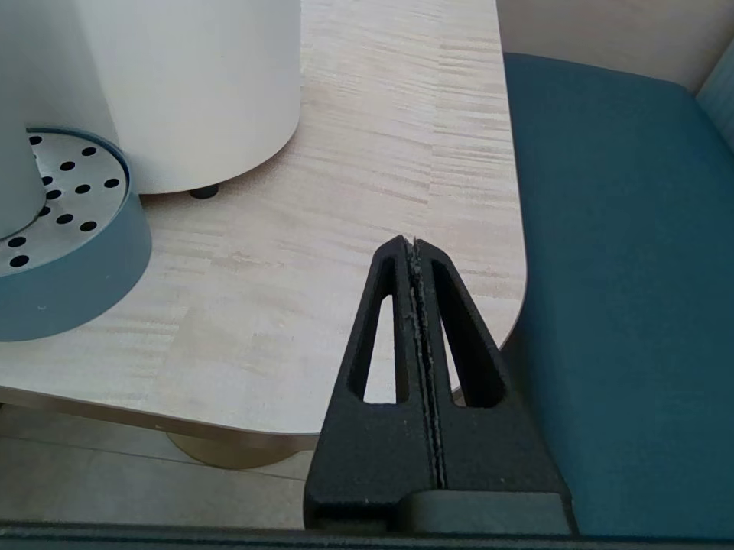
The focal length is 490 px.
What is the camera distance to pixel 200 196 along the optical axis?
0.34 m

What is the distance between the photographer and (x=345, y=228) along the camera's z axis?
0.33m

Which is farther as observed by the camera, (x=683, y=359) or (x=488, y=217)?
(x=683, y=359)

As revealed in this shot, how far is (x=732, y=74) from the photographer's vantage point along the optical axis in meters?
0.99

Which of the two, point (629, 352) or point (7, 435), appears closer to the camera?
point (629, 352)

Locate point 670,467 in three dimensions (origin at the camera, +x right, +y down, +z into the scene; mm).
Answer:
(324, 206, 518)

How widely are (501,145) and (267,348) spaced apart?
0.26m

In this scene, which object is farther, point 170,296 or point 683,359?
point 683,359

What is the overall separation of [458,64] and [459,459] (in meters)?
0.50

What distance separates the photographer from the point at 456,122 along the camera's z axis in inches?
16.83

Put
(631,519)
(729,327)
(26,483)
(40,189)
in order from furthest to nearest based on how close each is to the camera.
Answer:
(26,483), (729,327), (631,519), (40,189)

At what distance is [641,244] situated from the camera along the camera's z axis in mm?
739

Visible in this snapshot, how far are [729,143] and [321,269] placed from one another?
1.04m

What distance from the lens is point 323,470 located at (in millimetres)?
71

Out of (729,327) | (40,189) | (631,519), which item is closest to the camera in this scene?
(40,189)

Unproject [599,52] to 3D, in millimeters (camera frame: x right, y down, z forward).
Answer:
(582, -559, 1222)

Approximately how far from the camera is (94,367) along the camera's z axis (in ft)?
0.81

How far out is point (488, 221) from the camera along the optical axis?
34.7 cm

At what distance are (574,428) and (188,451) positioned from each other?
2.529 ft

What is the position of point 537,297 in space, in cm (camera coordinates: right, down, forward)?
(22.9, 3.0, 66.0)

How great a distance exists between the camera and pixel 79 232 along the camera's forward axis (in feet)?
0.79

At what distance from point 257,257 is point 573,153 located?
75.5cm

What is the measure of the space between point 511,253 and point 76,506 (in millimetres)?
1002
